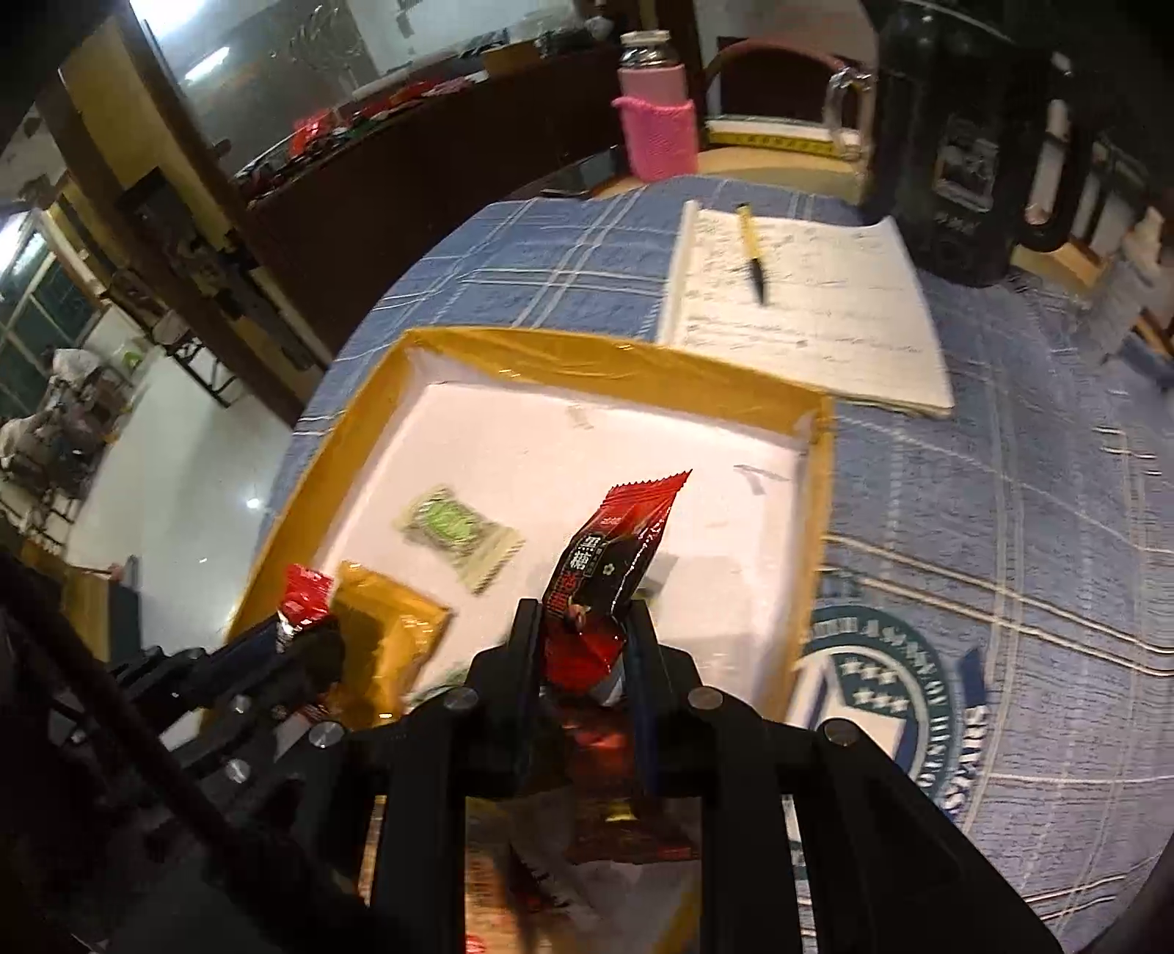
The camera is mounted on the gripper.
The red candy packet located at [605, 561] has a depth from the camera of 0.113 meters.
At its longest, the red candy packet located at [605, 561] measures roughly 0.060 meters.
